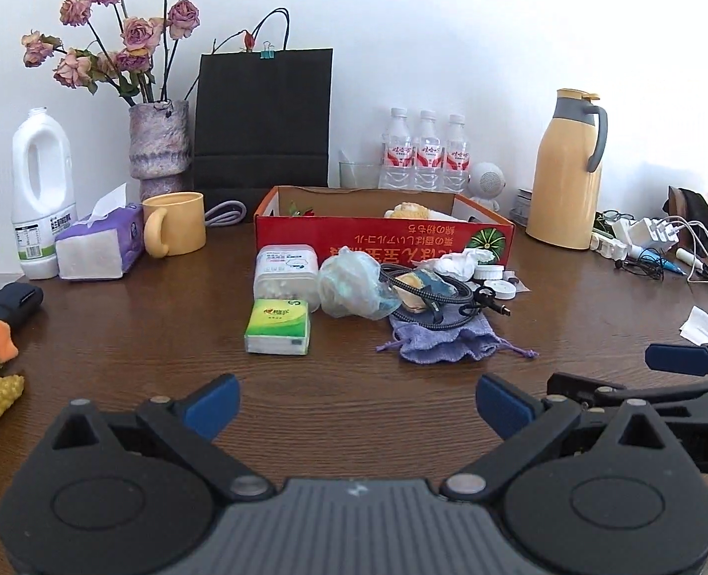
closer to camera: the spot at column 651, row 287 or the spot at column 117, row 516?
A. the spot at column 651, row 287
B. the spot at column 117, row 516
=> B.
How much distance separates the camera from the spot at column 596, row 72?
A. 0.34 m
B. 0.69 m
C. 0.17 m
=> B.
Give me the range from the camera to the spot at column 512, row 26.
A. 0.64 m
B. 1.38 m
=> A.
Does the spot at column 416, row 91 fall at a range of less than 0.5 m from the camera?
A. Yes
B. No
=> B.
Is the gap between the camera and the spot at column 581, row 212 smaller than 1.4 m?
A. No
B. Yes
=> B.
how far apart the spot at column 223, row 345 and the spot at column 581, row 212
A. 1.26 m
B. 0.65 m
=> B.
